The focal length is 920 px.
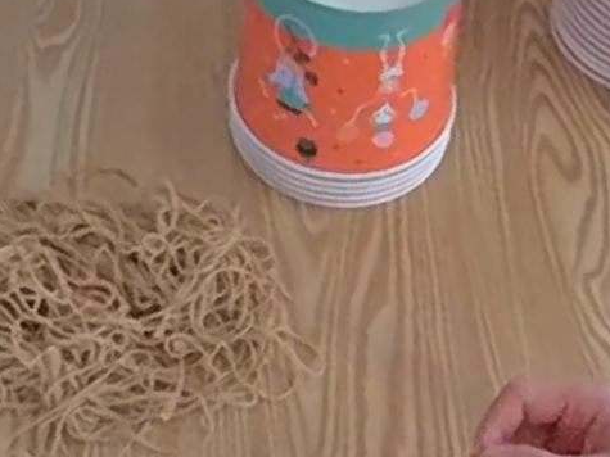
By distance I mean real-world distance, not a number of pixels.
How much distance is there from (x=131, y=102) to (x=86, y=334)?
21.3 centimetres

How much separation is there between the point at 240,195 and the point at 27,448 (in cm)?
21.7

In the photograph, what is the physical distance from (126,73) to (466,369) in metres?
0.343

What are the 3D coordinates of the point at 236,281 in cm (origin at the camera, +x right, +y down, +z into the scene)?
(-4.2, 3.4, 58.6)

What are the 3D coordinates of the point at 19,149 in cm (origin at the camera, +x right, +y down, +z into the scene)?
(-20.4, -5.7, 67.0)

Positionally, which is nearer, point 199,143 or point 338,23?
point 338,23

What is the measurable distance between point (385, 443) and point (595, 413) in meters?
0.159

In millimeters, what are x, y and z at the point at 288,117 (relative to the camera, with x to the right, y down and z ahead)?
(-10, -73, 602)

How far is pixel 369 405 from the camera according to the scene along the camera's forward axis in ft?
1.862

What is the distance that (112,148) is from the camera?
66.3 centimetres

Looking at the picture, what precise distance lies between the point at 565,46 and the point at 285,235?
0.944 feet

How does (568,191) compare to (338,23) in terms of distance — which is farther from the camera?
(568,191)

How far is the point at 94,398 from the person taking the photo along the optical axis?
0.544 meters

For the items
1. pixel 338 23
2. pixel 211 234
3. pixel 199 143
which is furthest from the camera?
pixel 199 143

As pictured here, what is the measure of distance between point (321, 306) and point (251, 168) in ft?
0.384

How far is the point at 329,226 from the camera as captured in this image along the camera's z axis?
0.639 meters

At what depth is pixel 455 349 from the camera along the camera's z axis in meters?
0.591

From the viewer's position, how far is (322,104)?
58.4 centimetres

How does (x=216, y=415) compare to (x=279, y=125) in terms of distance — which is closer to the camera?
(x=216, y=415)

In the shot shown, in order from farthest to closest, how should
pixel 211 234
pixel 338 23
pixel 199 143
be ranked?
pixel 199 143
pixel 211 234
pixel 338 23

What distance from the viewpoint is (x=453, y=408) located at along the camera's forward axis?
0.564 m

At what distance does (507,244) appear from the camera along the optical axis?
25.18 inches

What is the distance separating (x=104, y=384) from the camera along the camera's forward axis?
548 mm
